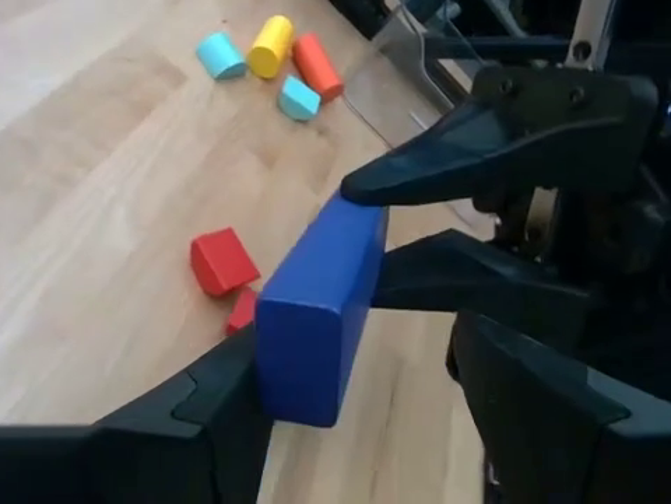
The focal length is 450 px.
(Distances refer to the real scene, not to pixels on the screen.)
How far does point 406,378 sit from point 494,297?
24.0 cm

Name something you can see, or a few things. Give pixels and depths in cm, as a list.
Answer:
- long blue block [318, 308]: 7.5 cm

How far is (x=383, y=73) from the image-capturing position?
22.01 inches

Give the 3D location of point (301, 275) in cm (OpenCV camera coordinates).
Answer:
(-0.6, 0.4, 8.4)

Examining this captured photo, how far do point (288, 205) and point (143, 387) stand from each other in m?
0.179

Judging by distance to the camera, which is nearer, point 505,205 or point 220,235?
point 505,205

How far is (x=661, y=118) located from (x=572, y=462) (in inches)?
4.77

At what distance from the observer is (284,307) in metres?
0.075

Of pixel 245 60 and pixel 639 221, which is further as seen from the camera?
pixel 245 60

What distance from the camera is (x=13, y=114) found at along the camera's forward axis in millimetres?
248

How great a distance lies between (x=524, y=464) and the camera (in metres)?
0.075

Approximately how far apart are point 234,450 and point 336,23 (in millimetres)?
557

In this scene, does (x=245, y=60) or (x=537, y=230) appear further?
(x=245, y=60)

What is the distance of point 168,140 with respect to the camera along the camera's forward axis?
1.020ft

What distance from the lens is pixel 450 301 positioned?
0.138 m

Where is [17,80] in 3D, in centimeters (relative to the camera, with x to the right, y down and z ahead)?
(-18.7, -10.0, 25.8)

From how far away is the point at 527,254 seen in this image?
167 mm

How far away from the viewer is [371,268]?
0.108m
